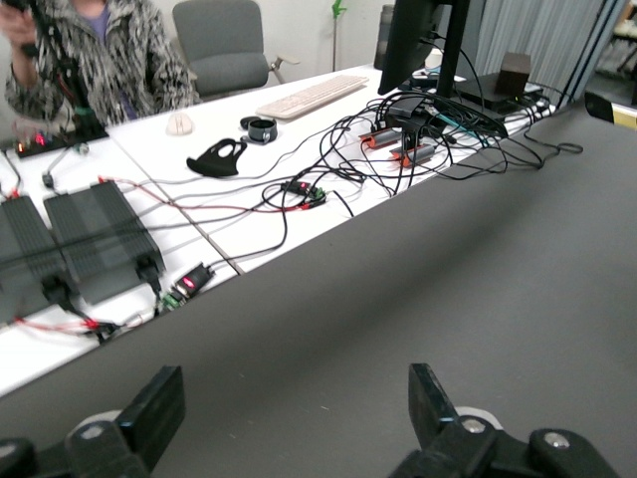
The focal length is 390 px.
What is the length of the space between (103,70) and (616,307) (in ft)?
5.127

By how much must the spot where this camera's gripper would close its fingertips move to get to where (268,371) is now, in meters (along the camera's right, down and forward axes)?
(-0.057, 0.099, 0.319)

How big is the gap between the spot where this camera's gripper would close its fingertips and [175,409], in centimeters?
4.9

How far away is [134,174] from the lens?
834 millimetres

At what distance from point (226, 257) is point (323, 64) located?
7.483ft

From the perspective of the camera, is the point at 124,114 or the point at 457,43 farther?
the point at 124,114

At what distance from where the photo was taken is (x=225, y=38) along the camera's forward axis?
6.127 feet

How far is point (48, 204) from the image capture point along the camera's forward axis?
641mm

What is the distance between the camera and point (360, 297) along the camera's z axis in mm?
581

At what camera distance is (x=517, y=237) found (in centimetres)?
69.9

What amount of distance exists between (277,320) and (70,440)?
447 mm

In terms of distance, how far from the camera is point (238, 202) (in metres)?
0.765

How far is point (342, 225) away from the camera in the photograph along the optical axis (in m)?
0.713

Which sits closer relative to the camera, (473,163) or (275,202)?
(275,202)

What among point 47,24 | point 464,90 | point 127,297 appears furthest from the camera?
point 464,90

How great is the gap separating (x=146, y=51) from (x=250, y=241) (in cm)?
106.3

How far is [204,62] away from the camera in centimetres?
183.3

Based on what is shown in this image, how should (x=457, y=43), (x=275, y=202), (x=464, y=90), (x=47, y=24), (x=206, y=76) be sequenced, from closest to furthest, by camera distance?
(x=275, y=202) < (x=47, y=24) < (x=457, y=43) < (x=464, y=90) < (x=206, y=76)

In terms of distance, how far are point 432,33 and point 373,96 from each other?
28.5cm

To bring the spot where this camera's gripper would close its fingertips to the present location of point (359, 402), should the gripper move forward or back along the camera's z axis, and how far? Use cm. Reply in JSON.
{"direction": "forward", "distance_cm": 29.1}

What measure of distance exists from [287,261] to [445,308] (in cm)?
25.7

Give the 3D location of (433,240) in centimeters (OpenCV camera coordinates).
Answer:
(19.9, -0.5, 68.7)

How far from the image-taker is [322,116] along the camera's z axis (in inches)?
43.36

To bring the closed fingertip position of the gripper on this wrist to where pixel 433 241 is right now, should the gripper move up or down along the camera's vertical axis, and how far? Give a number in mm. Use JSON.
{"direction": "up", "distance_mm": 65}

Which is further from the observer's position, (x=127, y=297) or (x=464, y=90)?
(x=464, y=90)

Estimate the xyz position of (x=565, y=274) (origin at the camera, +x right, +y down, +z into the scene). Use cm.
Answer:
(40.2, 5.1, 63.0)

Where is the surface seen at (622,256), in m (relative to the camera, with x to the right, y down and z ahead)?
(0.526, 0.023, 0.669)
